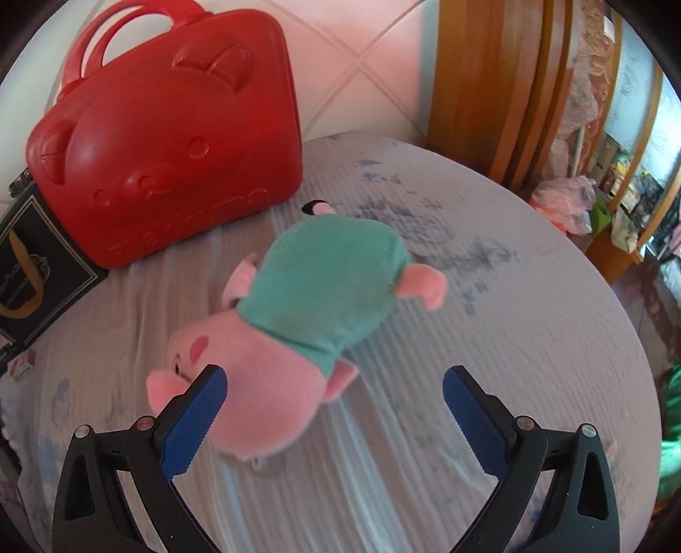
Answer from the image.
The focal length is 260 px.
[request] From the camera's viewpoint, is the bed seen at (531,340) closer in than the pig plush seen at (297,323)?
a: No
b: Yes
[reply] a: No
[request] What's the distance to the red case seen at (161,141) from the camera position?
a: 51 millimeters
b: 91 millimeters
c: 165 millimeters
[reply] c: 165 millimeters
[request] Work out how far pixel (388,130) is from the camera's viewpoint.
a: 444 millimeters
b: 859 millimeters
[reply] a: 444 millimeters
[request] From the camera's point of view, is pixel (137,134) more than 70 millimeters away?
a: No
b: Yes
[reply] b: Yes
